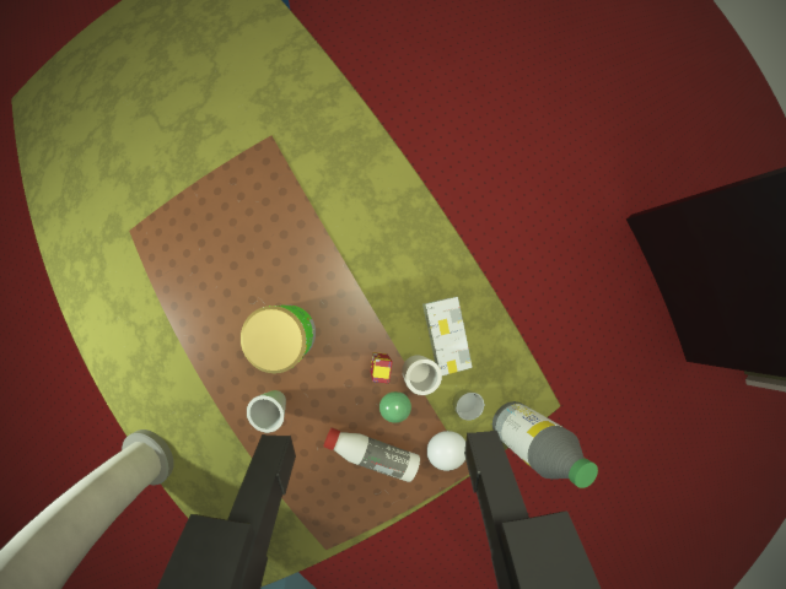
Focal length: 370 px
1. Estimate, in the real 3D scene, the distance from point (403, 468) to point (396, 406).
Approx. 3.5 inches.
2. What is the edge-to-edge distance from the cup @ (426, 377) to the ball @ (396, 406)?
Approx. 0.5 inches.
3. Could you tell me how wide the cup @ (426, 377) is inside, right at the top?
Approx. 1.4 inches.
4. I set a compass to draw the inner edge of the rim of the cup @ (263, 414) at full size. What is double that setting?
Approx. 1.6 inches.
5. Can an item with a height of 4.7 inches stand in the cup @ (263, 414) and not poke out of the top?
No.
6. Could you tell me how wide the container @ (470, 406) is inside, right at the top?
Approx. 1.5 inches.
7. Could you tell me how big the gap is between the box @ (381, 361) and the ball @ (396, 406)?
Approx. 0.9 inches.
